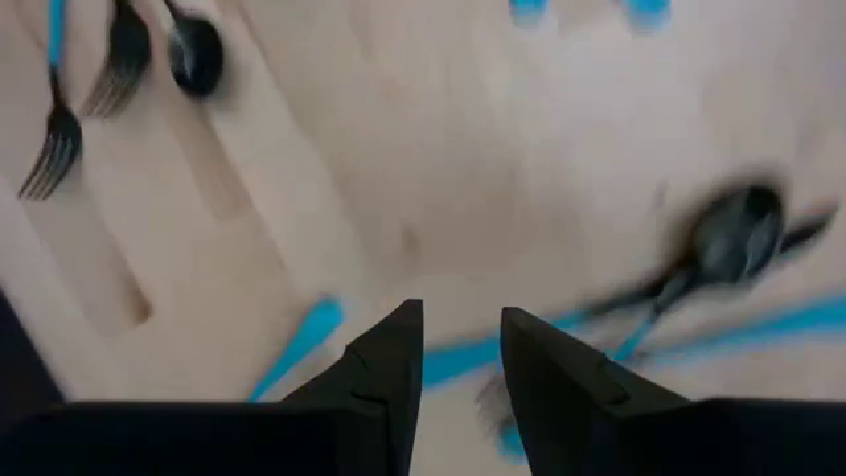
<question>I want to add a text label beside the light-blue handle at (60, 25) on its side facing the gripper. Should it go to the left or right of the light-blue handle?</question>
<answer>Right</answer>
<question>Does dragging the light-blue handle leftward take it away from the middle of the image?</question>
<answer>Yes</answer>
